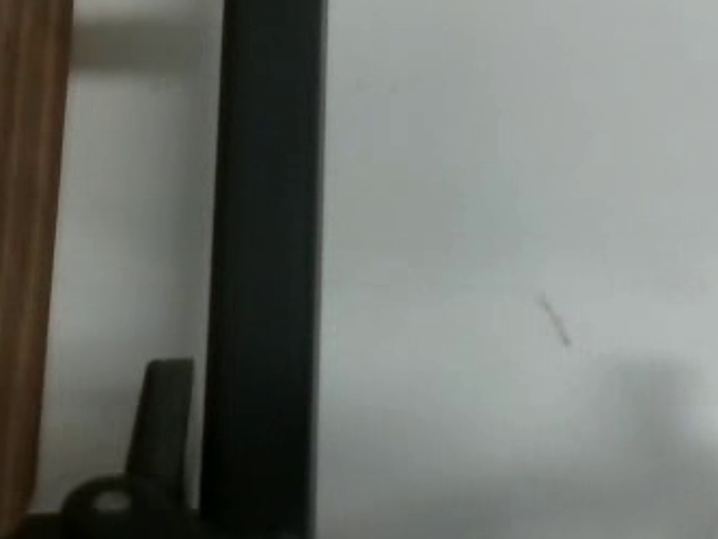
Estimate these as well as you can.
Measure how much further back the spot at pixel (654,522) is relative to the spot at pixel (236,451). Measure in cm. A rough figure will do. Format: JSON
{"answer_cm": 6}
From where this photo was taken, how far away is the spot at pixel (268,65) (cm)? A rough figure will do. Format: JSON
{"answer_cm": 18}
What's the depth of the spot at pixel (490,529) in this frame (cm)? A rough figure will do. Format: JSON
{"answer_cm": 23}
